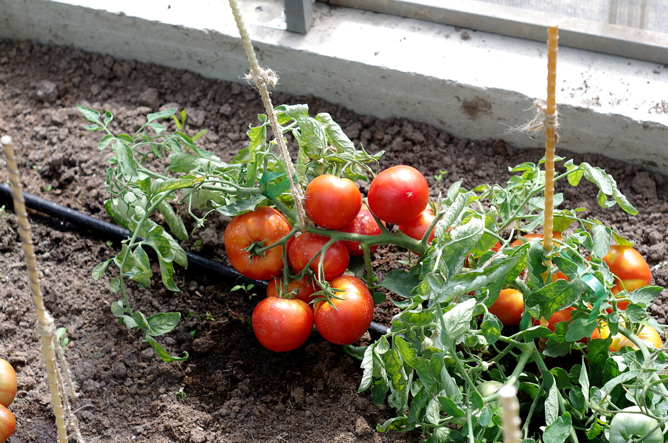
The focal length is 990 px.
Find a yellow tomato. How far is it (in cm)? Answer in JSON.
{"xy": [624, 341], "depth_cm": 104.3}
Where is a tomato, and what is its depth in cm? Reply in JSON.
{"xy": [260, 235], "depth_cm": 110.5}
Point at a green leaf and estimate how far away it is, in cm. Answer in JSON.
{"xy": [555, 296], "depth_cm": 95.9}
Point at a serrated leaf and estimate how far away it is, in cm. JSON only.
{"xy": [163, 352], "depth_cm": 108.3}
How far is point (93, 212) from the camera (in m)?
1.32
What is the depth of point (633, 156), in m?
1.30
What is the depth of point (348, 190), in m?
1.06
